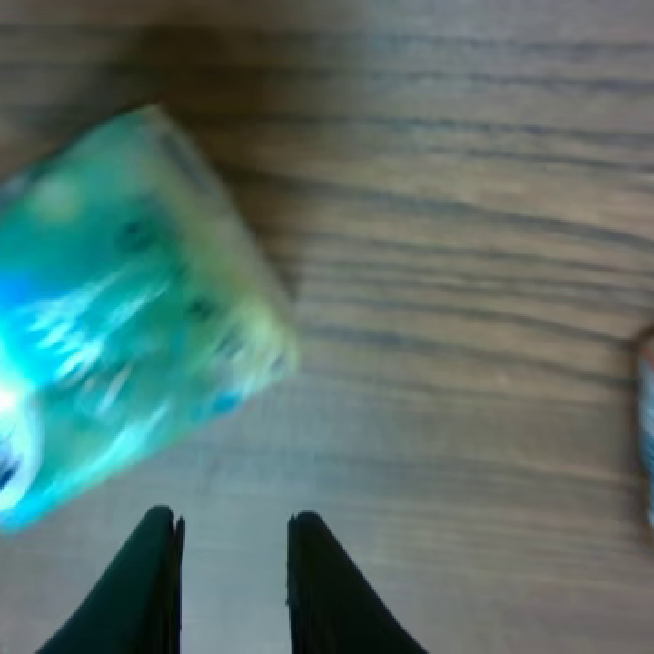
Please check if the fingers are aligned to the green-and-teal packet within 20 millimeters. (Y/N) N
How far must the jaws travel forward to reach the level of the green-and-teal packet? Tell me briefly. The green-and-teal packet: 6 millimeters.
